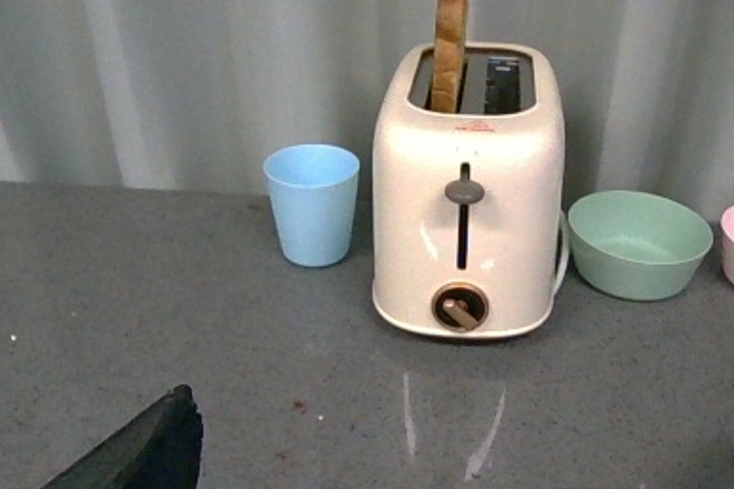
> Could a parallel gripper set to 7 centimeters close around the toaster? Return a boolean.
false
> Distance of the toaster from the lens? Measure in cm.
46.8 centimeters
